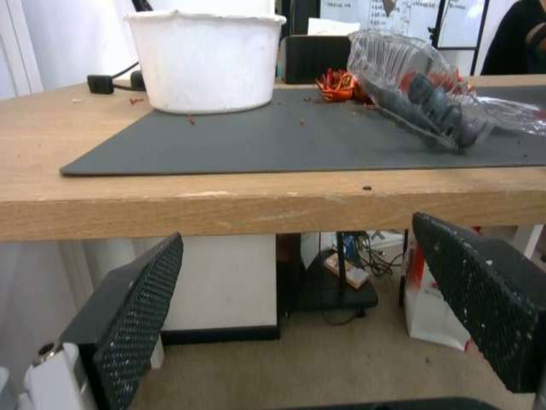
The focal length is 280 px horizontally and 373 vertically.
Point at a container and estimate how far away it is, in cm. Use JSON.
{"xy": [207, 63], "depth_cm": 33.5}
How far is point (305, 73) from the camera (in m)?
0.644
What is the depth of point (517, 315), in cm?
6.9
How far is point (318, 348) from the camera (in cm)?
108.2
